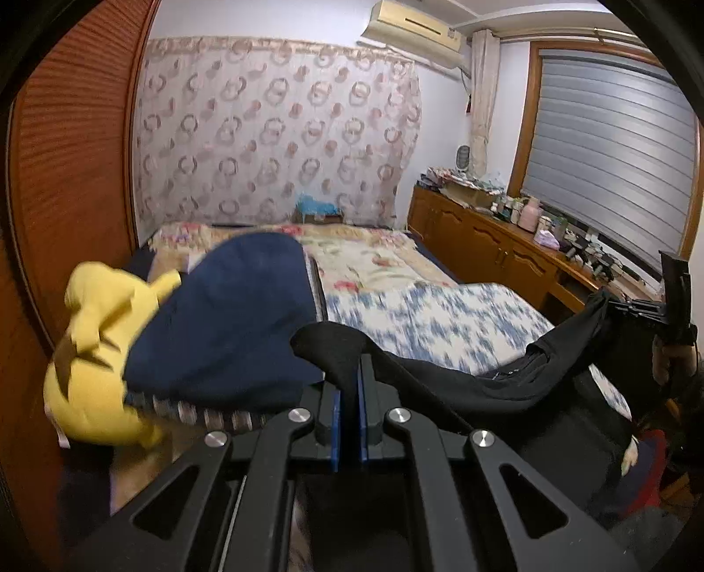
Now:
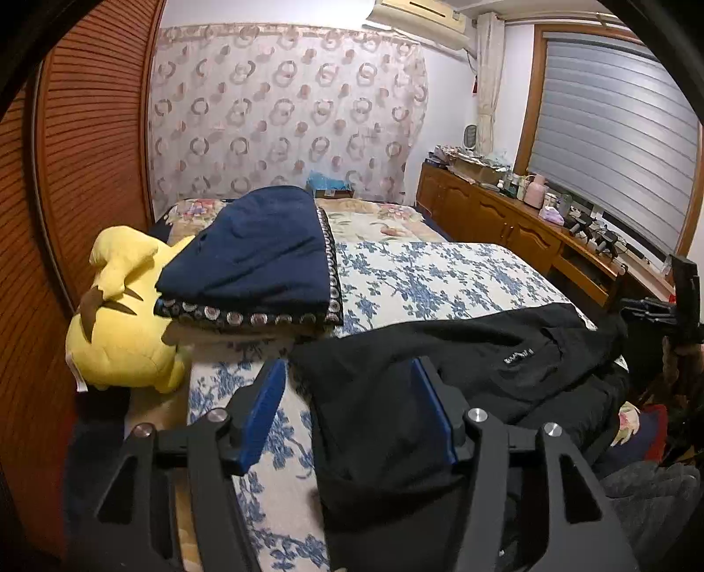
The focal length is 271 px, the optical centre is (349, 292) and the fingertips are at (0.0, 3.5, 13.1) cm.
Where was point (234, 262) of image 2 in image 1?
[210, 345]
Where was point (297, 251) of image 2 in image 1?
[284, 329]
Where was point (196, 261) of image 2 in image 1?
[166, 342]
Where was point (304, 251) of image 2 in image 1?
[292, 329]
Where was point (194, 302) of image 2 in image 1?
[166, 396]
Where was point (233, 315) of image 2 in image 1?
[212, 413]
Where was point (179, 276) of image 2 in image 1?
[146, 366]
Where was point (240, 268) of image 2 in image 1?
[218, 354]
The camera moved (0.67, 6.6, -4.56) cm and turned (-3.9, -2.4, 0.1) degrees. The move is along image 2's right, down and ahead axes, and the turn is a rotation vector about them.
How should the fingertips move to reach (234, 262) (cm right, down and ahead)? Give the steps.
Match in image 1: (210, 345)
Lens distortion: too large to triangulate
Depth: about 27.5 cm
Right of the camera: about -12.5 cm
Down from the camera: about -3.3 cm
From the fingertips = (right, down, depth) - fingertips = (-12.5, -3.3, 27.5) - (0.0, 3.5, 13.1) = (-12.5, -6.8, 14.4) cm
Between the fingers? no
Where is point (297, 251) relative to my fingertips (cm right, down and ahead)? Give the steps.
Match in image 1: (284, 329)
Lens distortion: small
Without the rotation = (284, 329) rotated by (3.9, 2.4, -0.1) degrees = (296, 310)
Shift in y = 310 - 251 = 59 px
Pixels from centre = 310 - 292 = 18 px
Depth = (focal length * move down - pixels from centre * move ahead) / shift = (271 * 6.6 - 18 * (-4.56)) / 59 = (1788.6 - (-82.08)) / 59 = 1870.68 / 59 = 31.7 cm
Right of the camera: about -6.2 cm
Down from the camera: about -4.9 cm
From the fingertips = (right, down, depth) - fingertips = (-6.2, -4.9, 31.7) - (0.0, 3.5, 13.1) = (-6.2, -8.4, 18.6) cm
Between the fingers? no
